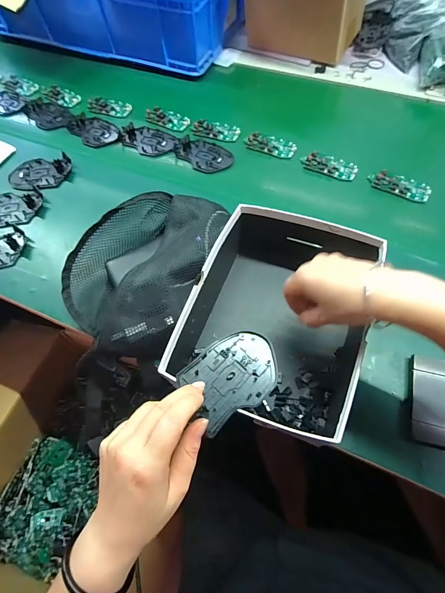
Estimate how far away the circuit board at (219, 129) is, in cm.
61.3
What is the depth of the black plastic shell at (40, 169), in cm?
58.2
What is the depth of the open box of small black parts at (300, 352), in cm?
39.7
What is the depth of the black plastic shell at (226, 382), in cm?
31.4
